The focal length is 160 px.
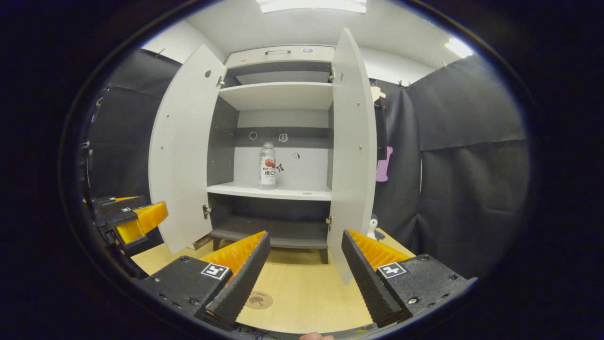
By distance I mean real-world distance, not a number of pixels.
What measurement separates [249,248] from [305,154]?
0.699 meters

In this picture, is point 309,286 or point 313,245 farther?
point 313,245

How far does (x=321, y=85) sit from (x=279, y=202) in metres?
0.697

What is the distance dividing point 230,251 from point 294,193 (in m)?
0.445

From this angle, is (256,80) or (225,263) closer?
(225,263)

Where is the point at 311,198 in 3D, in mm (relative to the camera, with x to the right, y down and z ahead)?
(31, 96, 507)

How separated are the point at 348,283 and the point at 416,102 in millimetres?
1387

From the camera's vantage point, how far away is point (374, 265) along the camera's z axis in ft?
0.253

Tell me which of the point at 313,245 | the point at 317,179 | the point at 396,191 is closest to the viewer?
the point at 313,245

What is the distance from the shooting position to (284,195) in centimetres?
51.0

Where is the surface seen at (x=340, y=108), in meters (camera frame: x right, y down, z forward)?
(0.117, -0.224, 0.405)

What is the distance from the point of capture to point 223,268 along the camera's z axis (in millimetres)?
66

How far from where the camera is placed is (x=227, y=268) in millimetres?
67

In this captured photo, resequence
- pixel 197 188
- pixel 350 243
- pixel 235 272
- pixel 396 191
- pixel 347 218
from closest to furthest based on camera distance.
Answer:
pixel 235 272
pixel 350 243
pixel 347 218
pixel 197 188
pixel 396 191

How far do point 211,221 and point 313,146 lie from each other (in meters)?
0.650

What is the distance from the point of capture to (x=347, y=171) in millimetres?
355

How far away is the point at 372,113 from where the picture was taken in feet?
0.747

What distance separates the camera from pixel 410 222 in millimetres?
951

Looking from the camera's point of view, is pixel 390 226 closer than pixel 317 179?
No

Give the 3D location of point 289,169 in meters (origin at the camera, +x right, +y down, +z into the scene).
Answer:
(-0.064, -0.027, 0.790)

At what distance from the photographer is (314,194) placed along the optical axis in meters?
0.546

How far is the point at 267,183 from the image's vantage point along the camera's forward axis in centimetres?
56.9
